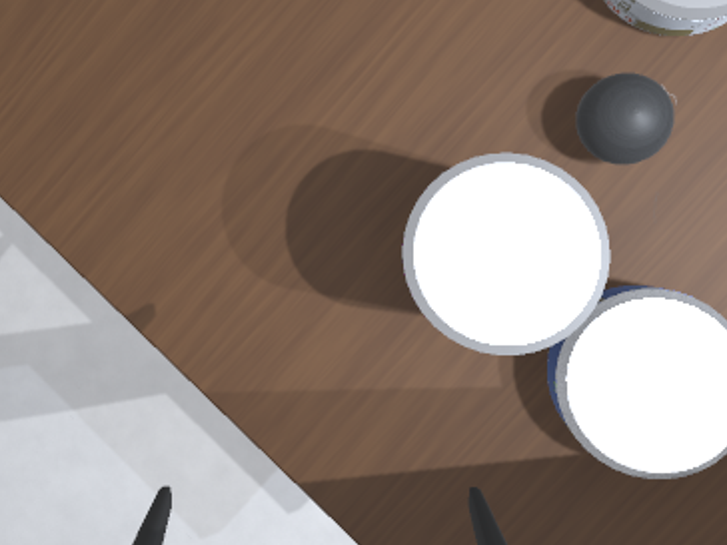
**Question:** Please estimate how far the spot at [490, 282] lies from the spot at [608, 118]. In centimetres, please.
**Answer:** Approx. 11 cm

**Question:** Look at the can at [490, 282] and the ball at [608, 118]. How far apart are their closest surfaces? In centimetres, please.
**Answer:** Approx. 3 cm

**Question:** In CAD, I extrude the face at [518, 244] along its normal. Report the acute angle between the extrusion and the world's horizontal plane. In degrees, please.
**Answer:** Approx. 90 deg

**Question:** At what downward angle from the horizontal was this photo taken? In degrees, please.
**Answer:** Approx. 84 deg

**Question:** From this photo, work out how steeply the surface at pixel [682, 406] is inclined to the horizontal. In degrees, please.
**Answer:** Approx. 0 deg

